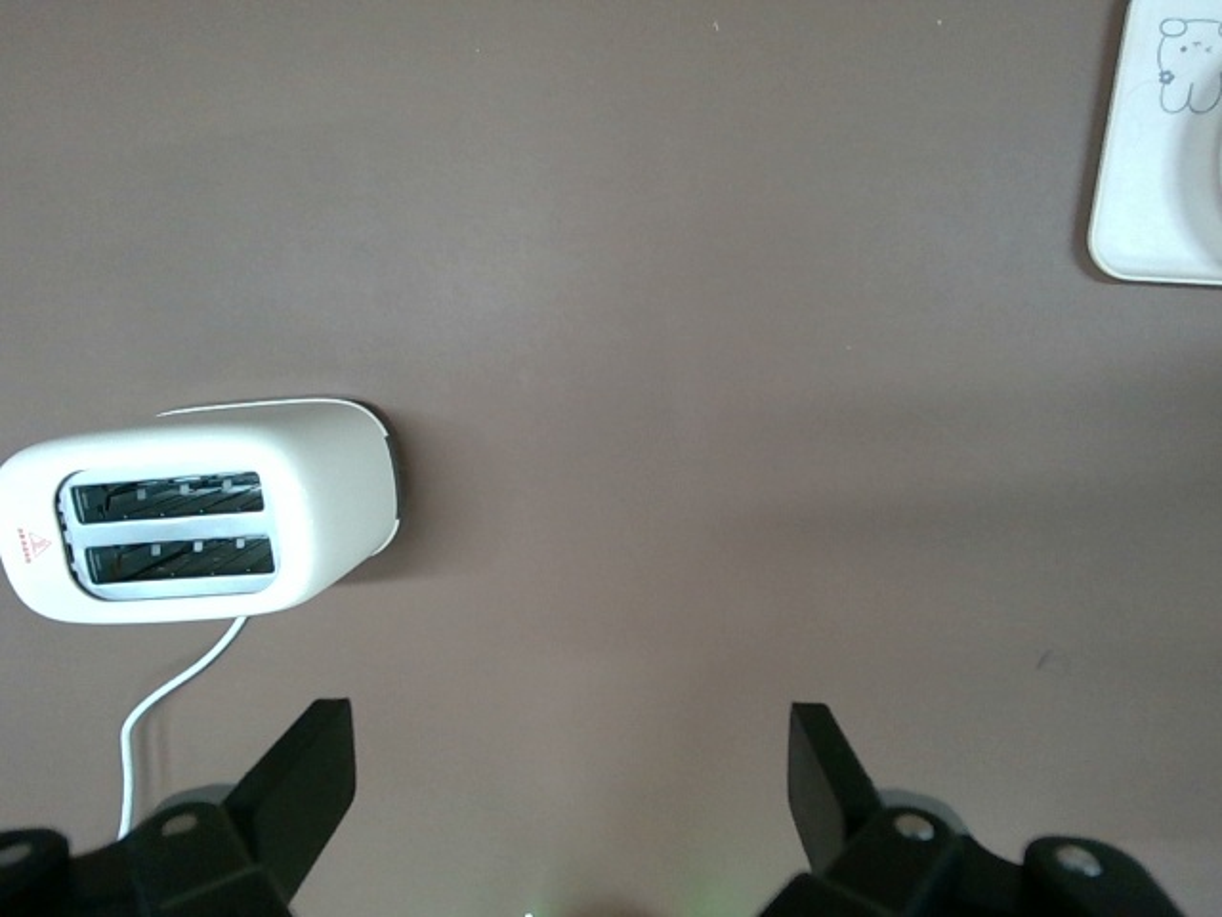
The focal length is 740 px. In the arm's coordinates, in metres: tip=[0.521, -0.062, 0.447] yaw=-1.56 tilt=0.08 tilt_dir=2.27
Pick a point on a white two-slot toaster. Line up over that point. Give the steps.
White two-slot toaster: at (191, 535)
Spot straight below the gripper: (637, 467)
Offset right in the image: about -0.286 m
Offset up in the image: about -0.021 m
Image right, in the arm's axes = (cos(yaw), sin(yaw)) = (cos(-1.56), sin(-1.56)) = (0.011, -1.000)
Image up, in the arm's axes = (-sin(yaw), cos(yaw)) = (1.000, 0.011)
Move = offset right * image right + offset up * image up = -0.286 * (0.011, -1.000) + (-0.021) * (1.000, 0.011) = (-0.024, 0.286) m
Goal = tip + move = (0.521, -0.062) + (-0.024, 0.286) = (0.497, 0.224) m
Distance to move = sqrt((-0.024)^2 + 0.286^2) = 0.287 m
Lined up already (within 0.02 m)? 0.287 >= 0.02, so no
